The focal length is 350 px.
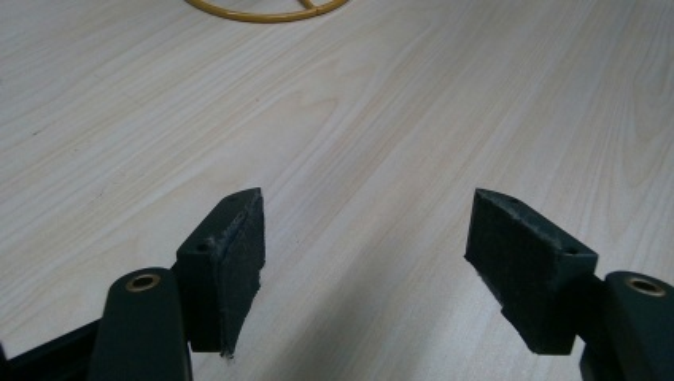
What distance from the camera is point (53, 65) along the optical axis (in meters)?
0.215

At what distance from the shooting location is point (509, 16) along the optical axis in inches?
10.96

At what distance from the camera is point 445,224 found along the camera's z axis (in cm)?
17.5

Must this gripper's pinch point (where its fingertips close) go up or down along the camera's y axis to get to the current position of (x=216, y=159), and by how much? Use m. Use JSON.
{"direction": "up", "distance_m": 0.024}

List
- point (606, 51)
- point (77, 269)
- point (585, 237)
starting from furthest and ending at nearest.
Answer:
point (606, 51) → point (585, 237) → point (77, 269)

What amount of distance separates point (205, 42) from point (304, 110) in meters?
0.092

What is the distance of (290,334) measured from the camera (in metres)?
0.143

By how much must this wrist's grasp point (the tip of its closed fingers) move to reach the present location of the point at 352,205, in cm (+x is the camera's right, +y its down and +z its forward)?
(-0.2, 0.0, 6.4)

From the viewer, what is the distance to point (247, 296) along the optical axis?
8.4cm

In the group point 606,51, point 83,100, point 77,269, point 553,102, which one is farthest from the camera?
point 606,51

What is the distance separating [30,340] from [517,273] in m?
0.177

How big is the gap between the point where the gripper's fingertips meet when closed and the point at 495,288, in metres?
0.044

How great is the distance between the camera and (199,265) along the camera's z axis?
2.64 inches

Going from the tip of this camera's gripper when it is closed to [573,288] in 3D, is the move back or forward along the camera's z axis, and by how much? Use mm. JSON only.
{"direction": "back", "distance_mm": 46}

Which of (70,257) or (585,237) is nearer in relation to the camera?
(70,257)

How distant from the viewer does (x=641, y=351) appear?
0.050 meters

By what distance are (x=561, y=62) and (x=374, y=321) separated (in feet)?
0.773

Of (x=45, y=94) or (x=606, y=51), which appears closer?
(x=45, y=94)

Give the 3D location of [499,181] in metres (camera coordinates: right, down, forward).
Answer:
(0.090, -0.005, 0.191)

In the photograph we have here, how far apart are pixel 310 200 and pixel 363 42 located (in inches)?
5.37

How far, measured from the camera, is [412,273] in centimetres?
16.0

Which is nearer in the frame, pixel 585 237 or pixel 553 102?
pixel 585 237

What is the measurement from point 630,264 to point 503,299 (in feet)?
0.442

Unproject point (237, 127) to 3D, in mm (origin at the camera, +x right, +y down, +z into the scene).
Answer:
(-57, -36, 199)

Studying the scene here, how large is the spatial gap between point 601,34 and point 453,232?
233mm

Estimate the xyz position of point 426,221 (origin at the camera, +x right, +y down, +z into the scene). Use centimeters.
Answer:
(4.5, 1.6, 17.5)

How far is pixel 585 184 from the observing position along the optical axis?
0.194m
